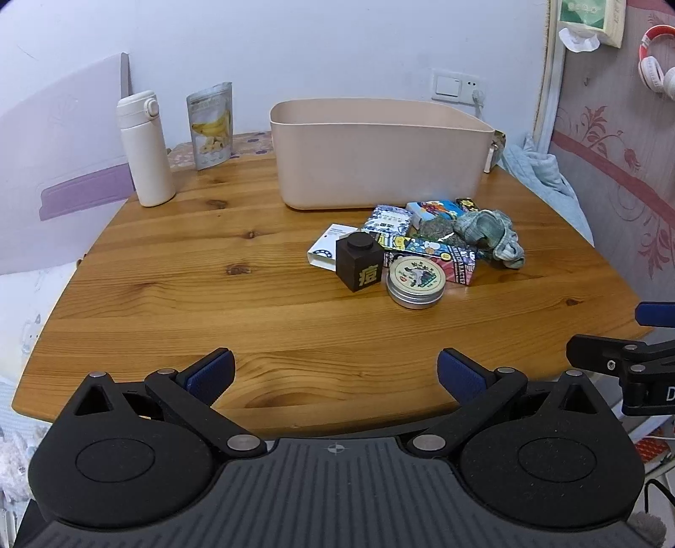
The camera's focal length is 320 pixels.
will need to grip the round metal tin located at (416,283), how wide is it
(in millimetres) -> It's about 52 mm across.
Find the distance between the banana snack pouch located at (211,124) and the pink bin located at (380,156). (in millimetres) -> ~356 mm
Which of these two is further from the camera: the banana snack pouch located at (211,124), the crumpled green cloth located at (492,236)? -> That would be the banana snack pouch.
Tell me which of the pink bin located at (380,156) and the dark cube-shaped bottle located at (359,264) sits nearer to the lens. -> The dark cube-shaped bottle sits closer.
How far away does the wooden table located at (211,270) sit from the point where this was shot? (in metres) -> That's 0.312 m.
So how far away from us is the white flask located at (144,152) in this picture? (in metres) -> I'd say 0.373 m.
